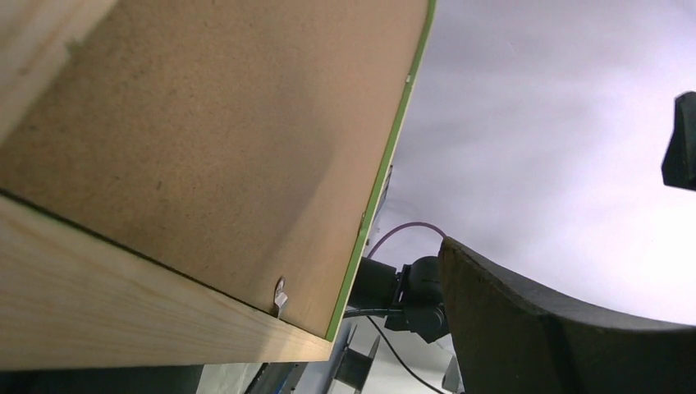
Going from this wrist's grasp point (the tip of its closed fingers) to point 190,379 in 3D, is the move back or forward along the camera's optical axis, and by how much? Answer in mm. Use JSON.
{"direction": "back", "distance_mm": 36}

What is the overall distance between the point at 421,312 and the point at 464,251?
283mm

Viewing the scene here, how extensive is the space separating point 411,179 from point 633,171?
348 mm

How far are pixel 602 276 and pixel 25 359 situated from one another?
2.534 feet

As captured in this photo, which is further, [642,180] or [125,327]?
[642,180]

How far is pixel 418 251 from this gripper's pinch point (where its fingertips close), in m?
0.591

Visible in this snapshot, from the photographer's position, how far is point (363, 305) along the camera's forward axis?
1.369ft

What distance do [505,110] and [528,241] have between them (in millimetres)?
245

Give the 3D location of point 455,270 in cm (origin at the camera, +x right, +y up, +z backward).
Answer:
(3.8, -2.5, -12.4)

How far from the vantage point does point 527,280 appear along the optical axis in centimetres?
9.7

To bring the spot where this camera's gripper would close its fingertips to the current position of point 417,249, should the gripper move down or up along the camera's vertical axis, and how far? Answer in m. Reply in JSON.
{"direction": "down", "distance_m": 0.085}

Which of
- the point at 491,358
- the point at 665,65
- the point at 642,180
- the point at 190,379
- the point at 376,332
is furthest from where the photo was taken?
the point at 376,332

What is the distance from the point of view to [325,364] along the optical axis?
0.593 metres

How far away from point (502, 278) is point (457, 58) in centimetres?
54.4

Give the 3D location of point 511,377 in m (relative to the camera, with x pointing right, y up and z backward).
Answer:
(0.038, -0.041, -0.081)

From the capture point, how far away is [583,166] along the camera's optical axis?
22.35 inches

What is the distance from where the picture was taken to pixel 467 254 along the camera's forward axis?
0.115m

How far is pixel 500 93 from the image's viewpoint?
563 mm

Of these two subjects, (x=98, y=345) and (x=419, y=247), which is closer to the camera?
(x=98, y=345)

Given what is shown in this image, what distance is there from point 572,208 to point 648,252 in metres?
0.143

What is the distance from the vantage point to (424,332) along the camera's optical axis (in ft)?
1.270

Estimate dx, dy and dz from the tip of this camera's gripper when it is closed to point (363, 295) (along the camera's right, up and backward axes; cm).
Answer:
(2.5, -9.5, -26.6)

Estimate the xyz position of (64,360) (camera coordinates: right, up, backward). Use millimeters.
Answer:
(-50, -29, -62)

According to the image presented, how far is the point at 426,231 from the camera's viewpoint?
2.285ft

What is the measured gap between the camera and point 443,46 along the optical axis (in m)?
0.561

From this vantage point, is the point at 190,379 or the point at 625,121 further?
the point at 625,121

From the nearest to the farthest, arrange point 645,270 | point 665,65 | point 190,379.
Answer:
point 190,379 < point 665,65 < point 645,270
